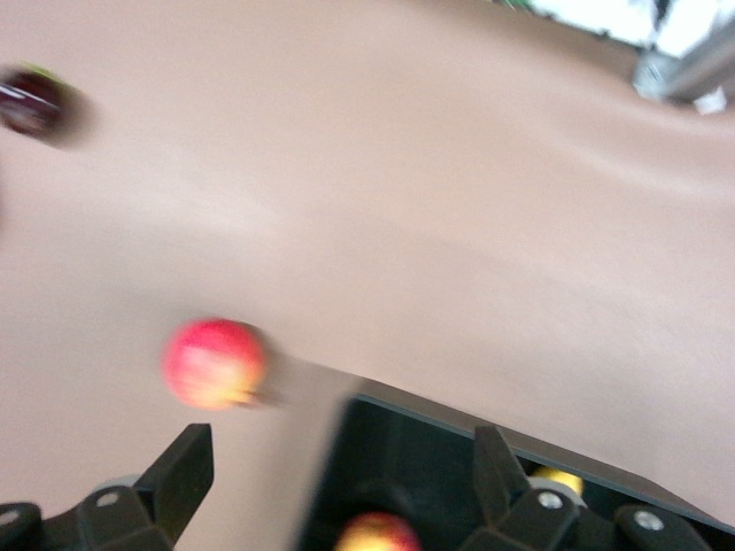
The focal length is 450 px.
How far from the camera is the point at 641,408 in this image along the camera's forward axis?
414 millimetres

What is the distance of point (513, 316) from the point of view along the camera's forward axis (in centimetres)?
42.0

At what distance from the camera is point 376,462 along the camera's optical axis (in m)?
0.424

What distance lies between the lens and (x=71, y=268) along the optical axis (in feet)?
1.440

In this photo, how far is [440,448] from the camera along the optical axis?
16.59 inches

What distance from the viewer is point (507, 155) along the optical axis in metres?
0.421

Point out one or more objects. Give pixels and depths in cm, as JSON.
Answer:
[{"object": "dark round fruit", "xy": [35, 103], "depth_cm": 39.6}, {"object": "box", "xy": [448, 454], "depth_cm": 42.1}, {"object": "apple", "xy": [378, 535], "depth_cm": 37.0}, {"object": "pinkish-red round fruit", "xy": [215, 363], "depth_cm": 36.3}]

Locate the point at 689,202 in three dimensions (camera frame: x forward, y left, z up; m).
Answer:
(0.413, -0.298, 0.073)

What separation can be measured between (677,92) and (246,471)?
530 mm

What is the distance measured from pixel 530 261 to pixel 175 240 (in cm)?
34.3

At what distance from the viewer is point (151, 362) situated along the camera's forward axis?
17.12 inches

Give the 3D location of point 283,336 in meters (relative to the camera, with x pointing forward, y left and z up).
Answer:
(0.429, 0.085, -0.054)

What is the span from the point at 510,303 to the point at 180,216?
32.9 centimetres

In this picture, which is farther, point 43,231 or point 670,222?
point 43,231

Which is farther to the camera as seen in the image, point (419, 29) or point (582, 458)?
point (419, 29)

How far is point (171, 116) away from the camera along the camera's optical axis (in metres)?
0.435

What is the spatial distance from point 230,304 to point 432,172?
232 mm
